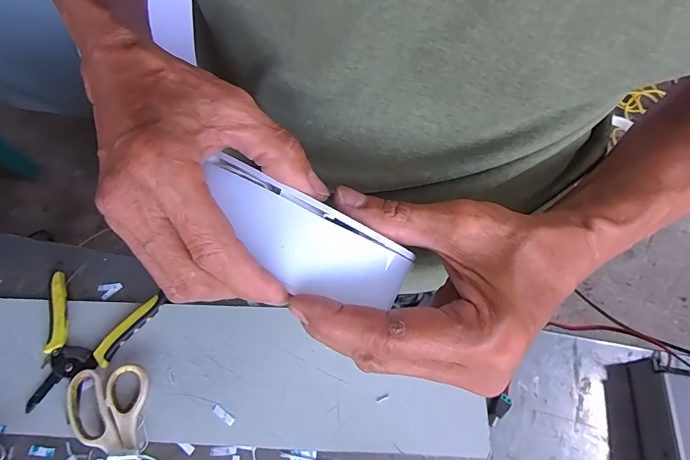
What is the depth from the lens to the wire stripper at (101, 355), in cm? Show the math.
Edges: (57, 271), (28, 413)
Actual span across the line of sight ≈ 15.8 cm
Span in pixels = √((57 − 28)² + (413 − 271)²) = 145 px
Focal length ≈ 410 px
Distance = focal length × actual span ÷ span in pixels = 410 × 15.8 ÷ 145 = 44.7 cm
